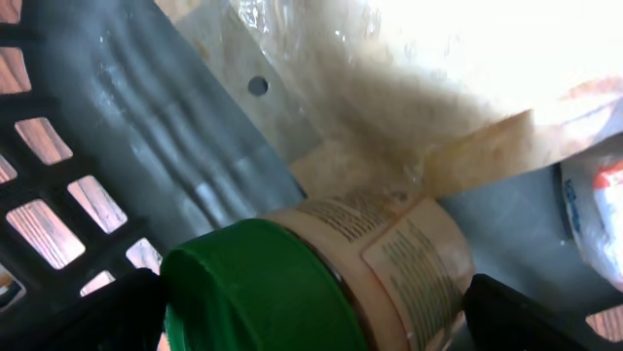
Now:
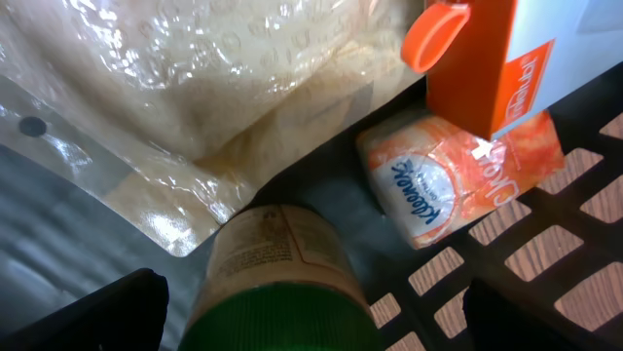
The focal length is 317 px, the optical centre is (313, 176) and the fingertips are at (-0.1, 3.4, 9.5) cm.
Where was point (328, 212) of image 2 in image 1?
[493, 224]
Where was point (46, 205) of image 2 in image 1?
[232, 157]
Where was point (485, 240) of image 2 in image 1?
out of view
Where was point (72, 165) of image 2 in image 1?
[275, 128]
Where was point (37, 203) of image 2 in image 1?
[225, 154]
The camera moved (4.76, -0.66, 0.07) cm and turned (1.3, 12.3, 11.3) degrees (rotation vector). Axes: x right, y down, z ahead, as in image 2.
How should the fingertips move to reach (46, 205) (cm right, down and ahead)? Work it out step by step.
Match in image 1: (232, 157)
Lens distortion: small
Without the rotation = (232, 157) rotated by (-1.3, -12.3, -11.3) degrees = (153, 188)
Parallax in x = 153 - 46 = 107 px
Pixels from centre = 153 - 313 = -160 px
Depth = (focal length * move right - pixels from centre * move ahead) / parallax = (317 * 4.76 - (-160) * 0.07) / 107 = (1508.92 - (-11.2)) / 107 = 1520.12 / 107 = 14.2 cm
Right of the camera = (x - centre x) * depth / focal length = (46 - 313) * 14.2 / 317 = -12.0 cm
Down from the camera = (y - centre y) * depth / focal length = (205 - 176) * 14.2 / 317 = 1.3 cm
Offset = (right, down, depth) - fingertips = (-12.0, 1.3, 14.2) - (-0.1, 3.4, 9.5) = (-11.9, -2.1, 4.7) cm
Between the fingers? no
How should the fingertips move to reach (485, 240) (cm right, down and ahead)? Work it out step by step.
Match in image 1: out of view, so can't triangulate
Depth by eye ~ 14.0 cm
Right of the camera = (x - centre x) * depth / focal length = (485 - 313) * 14.0 / 317 = 7.6 cm
Down from the camera = (y - centre y) * depth / focal length = (240 - 176) * 14.0 / 317 = 2.8 cm
Offset = (right, down, depth) - fingertips = (7.6, 2.8, 14.0) - (-0.1, 3.4, 9.5) = (7.7, -0.6, 4.5) cm
Between the fingers? no
